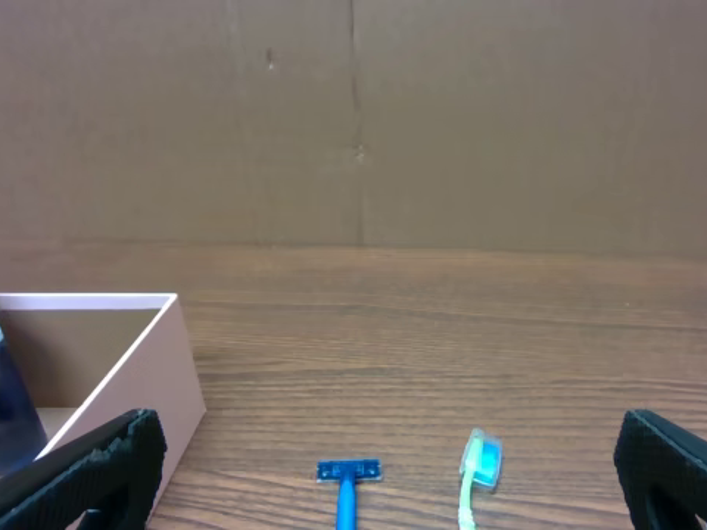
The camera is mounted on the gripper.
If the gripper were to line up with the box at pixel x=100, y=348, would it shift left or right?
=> left
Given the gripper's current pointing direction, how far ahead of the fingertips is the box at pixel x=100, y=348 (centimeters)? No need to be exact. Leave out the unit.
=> 21
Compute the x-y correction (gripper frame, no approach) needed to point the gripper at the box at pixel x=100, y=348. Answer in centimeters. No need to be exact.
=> 20 to the left, 12 down
